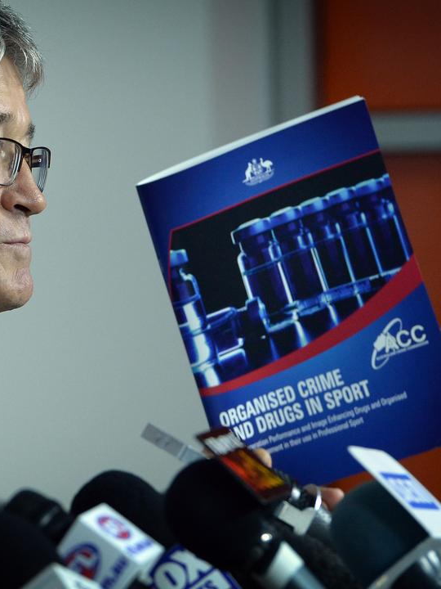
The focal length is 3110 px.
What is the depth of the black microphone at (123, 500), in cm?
224.9
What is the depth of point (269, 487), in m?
2.22
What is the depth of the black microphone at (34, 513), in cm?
213.4
